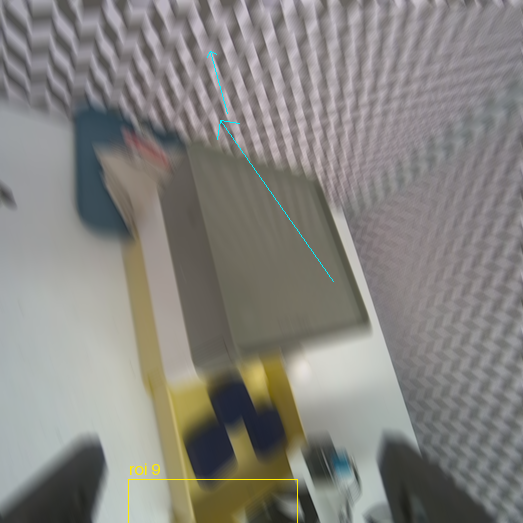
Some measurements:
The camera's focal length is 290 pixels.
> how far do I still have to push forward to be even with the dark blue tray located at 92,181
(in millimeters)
About 390 mm.
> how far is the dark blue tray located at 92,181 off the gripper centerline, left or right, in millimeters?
Left 202 mm.
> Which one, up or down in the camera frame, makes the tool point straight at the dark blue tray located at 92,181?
Up.
